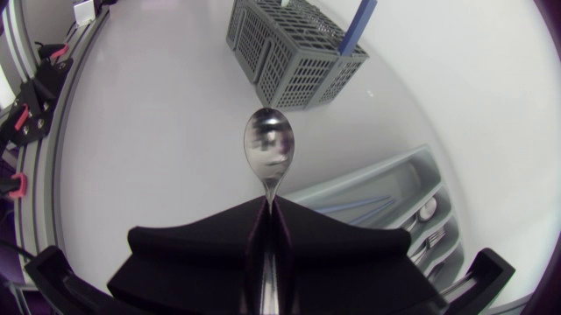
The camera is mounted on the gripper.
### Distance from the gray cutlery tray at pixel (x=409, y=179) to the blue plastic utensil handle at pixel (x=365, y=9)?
I get 32.2 centimetres.

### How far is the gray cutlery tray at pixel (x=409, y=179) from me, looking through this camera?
Roughly 32.8 centimetres from the viewpoint.

